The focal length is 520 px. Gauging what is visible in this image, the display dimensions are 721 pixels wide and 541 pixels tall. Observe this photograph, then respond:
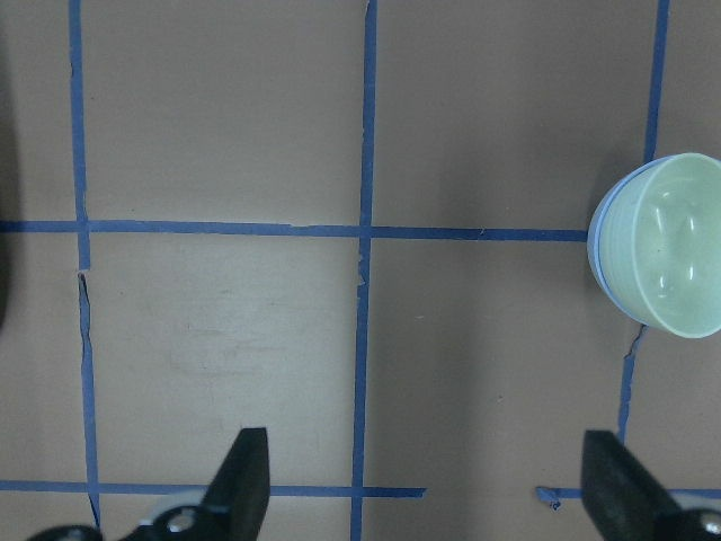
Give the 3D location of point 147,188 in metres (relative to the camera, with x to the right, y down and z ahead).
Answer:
(-0.190, -0.070, 0.453)

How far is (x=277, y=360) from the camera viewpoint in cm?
47.3

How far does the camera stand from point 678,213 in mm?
443

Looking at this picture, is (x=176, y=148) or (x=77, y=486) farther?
(x=77, y=486)

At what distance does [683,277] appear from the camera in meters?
0.44

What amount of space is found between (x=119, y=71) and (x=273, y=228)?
183mm

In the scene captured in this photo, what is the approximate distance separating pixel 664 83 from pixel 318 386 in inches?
15.78

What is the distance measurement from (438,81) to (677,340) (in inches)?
12.55

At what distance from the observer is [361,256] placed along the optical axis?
0.46 metres

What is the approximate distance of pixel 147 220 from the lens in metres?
0.46

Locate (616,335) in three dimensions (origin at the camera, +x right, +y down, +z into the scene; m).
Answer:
(0.229, 0.060, 0.474)

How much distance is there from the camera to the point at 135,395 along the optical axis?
18.79 inches

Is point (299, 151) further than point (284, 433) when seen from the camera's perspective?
No

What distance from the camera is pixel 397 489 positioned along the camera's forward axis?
1.614 ft

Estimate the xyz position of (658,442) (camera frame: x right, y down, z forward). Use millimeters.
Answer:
(275, 162, 487)

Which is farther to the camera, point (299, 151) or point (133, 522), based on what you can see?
point (133, 522)

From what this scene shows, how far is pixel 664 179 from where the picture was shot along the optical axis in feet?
1.40

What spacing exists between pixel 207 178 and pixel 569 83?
0.32 metres

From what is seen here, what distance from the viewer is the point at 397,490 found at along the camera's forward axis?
49.2 centimetres

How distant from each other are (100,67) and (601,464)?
1.547ft

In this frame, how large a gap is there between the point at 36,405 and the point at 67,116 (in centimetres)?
26.2
